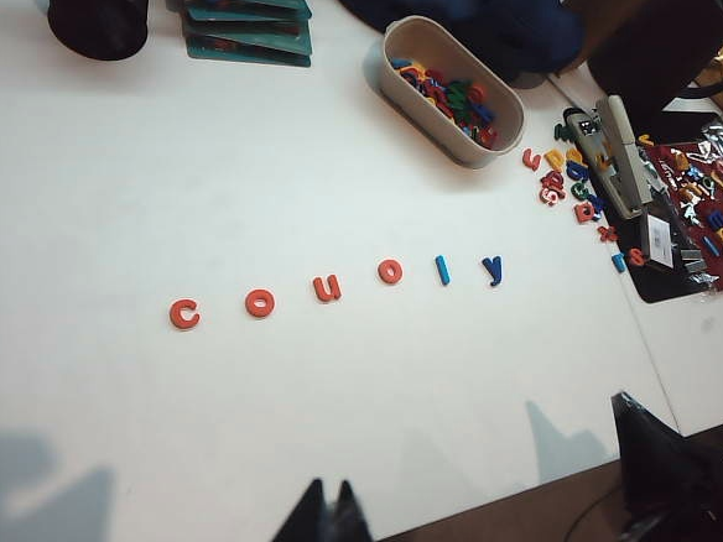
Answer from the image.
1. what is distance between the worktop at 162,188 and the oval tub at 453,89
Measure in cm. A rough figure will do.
36
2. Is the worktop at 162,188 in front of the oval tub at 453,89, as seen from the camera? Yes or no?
Yes
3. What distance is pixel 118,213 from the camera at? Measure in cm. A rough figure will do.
48
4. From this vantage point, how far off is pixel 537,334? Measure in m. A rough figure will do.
0.60
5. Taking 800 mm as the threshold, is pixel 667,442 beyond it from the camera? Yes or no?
No
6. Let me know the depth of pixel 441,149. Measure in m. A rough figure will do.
0.65
